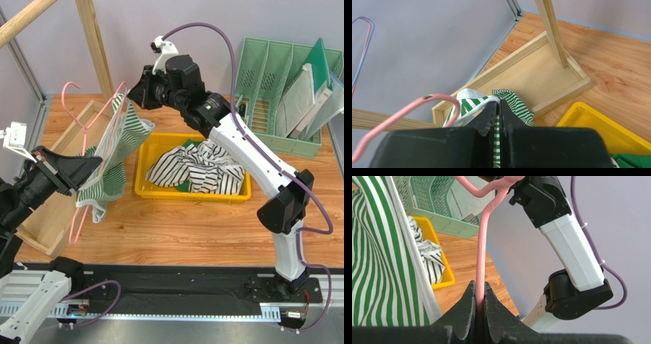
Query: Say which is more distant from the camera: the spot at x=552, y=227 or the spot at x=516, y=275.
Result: the spot at x=516, y=275
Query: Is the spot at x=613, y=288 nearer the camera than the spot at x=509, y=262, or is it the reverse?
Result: the spot at x=613, y=288
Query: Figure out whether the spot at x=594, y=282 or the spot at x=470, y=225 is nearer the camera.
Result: the spot at x=594, y=282
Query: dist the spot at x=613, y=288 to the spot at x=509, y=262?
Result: 413 millimeters
